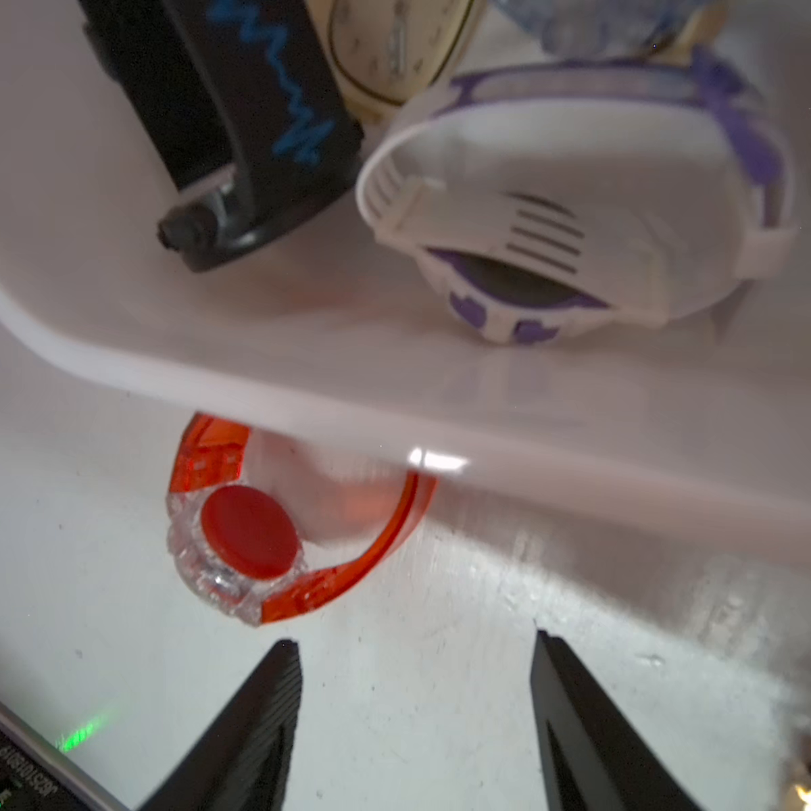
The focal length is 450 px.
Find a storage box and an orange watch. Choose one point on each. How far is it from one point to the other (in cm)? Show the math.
Storage box: at (27, 210), depth ≈ 8.1 cm
Orange watch: at (245, 541), depth ≈ 12.5 cm
Difference across the image ≈ 7.1 cm
Depth difference = 12.5 − 8.1 = 4.4 cm
Distance = √(difference across the image² + depth difference²) = √(7.1² + 4.4²) = 8.4 cm
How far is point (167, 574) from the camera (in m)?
0.18
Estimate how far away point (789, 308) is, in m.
0.09
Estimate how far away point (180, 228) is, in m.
0.08
